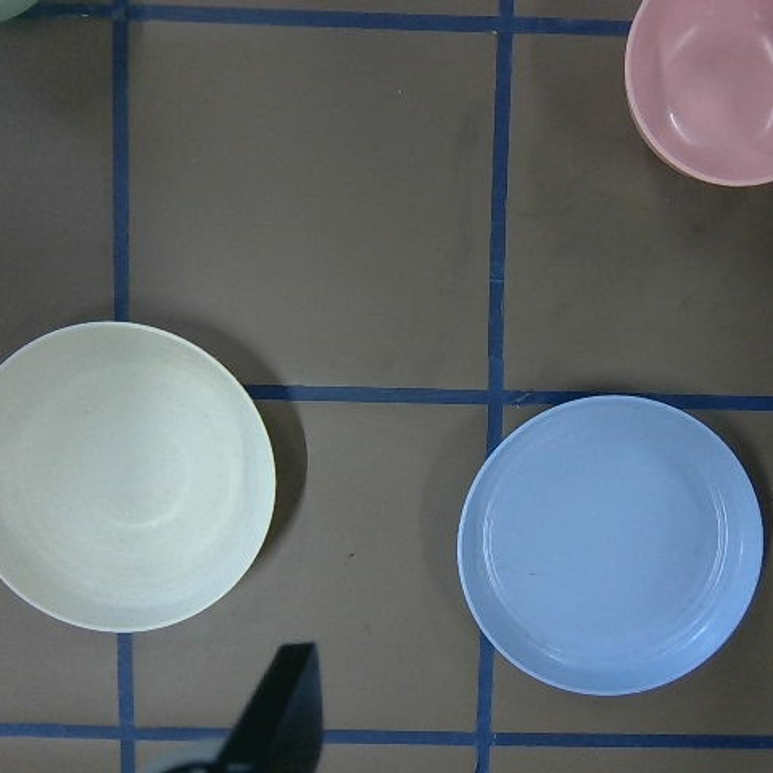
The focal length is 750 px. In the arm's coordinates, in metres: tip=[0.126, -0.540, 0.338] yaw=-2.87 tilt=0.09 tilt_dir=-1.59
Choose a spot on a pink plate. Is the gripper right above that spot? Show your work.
Pink plate: pixel (739, 84)
Going straight down, the gripper lands at: (496, 460)
Gap right in the picture ≈ 0.160 m
Gap up in the picture ≈ 0.239 m
Picture right, in the arm's axes = (cos(yaw), sin(yaw)) = (cos(-2.87), sin(-2.87)) = (-0.963, -0.268)
Picture up, in the arm's axes = (-sin(yaw), cos(yaw)) = (0.268, -0.963)
Move = gap right × picture right + gap up × picture up = 0.160 × (-0.963, -0.268) + 0.239 × (0.268, -0.963) = (-0.090, -0.273) m
Goal = tip + move = (0.126, -0.540) + (-0.090, -0.273) = (0.036, -0.813) m
Distance to move = √((-0.090)² + (-0.273)²) = 0.287 m
Lined up (within 0.02 m)? 0.287 ≥ 0.02, so no
